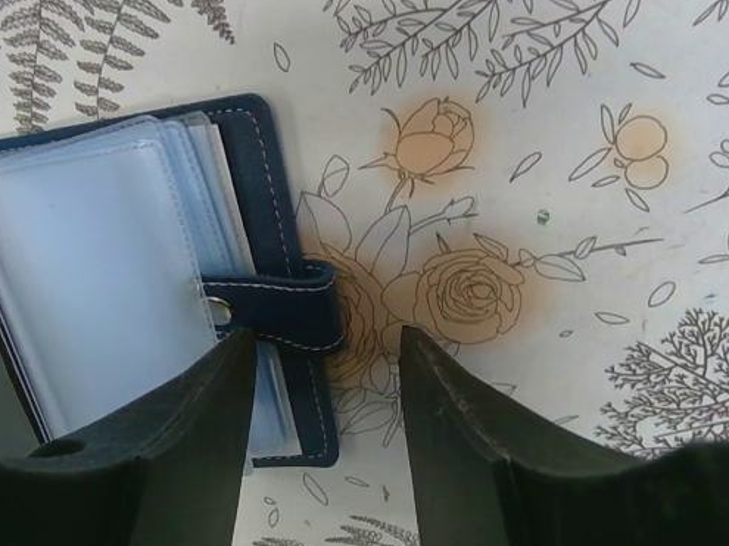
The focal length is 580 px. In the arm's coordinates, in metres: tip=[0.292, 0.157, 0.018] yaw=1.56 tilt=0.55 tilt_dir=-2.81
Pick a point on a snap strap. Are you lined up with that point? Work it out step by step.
Snap strap: at (280, 305)
Spot straight below the gripper: (326, 342)
Error right in the image ≈ -0.011 m
Error up in the image ≈ 0.011 m
Image right, in the arm's axes = (cos(yaw), sin(yaw)) = (cos(1.56), sin(1.56)) = (0.011, 1.000)
Image up, in the arm's axes = (-sin(yaw), cos(yaw)) = (-1.000, 0.011)
Move = error right · image right + error up · image up = -0.011 · (0.011, 1.000) + 0.011 · (-1.000, 0.011) = (-0.011, -0.011) m
New position = tip + move = (0.292, 0.157) + (-0.011, -0.011) = (0.281, 0.146) m
Length of the move = √((-0.011)² + (-0.011)²) = 0.016 m
Lined up (within 0.02 m)? 0.016 < 0.02, so yes
